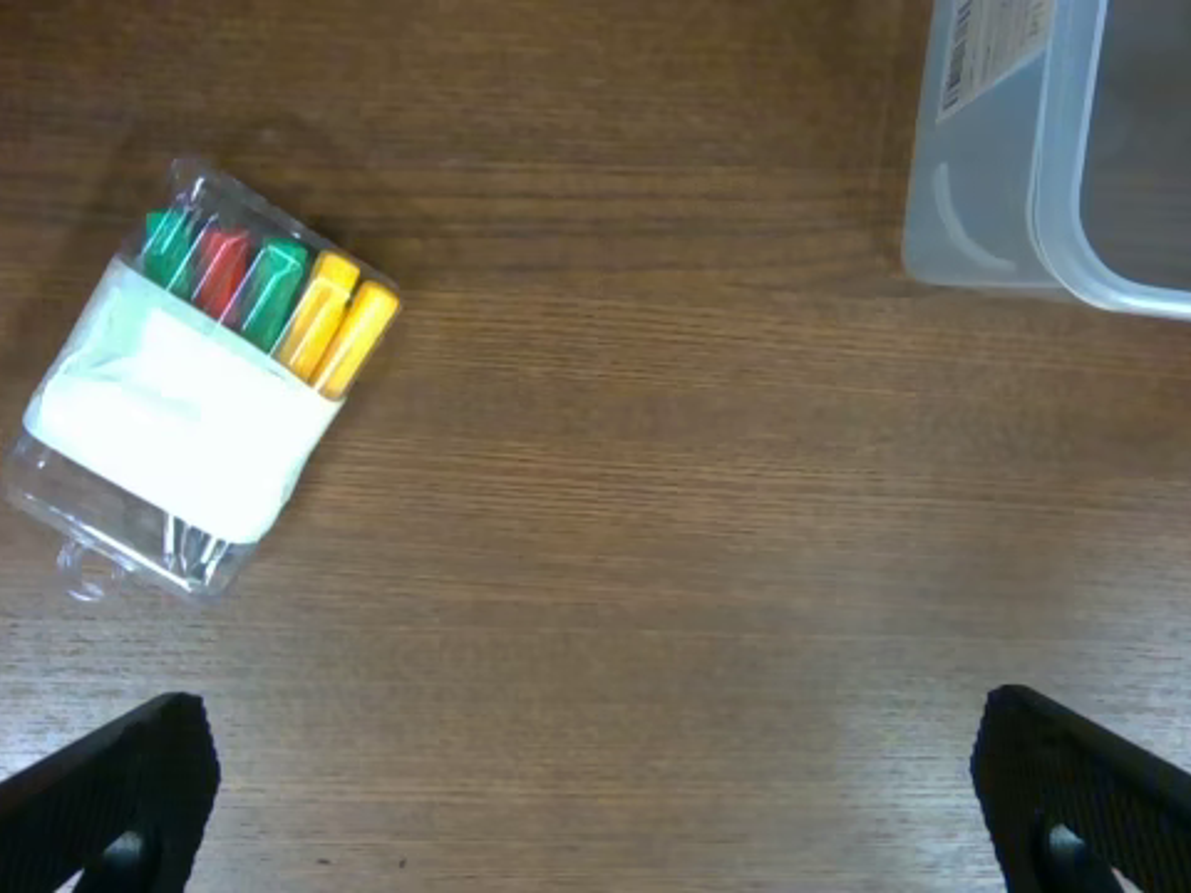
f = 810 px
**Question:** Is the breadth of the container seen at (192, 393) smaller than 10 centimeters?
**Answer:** Yep

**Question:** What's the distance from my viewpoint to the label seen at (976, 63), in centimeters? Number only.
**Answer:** 21.0

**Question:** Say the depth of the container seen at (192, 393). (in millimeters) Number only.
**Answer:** 216

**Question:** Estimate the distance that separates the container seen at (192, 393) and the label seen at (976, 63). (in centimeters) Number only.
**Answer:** 22.6

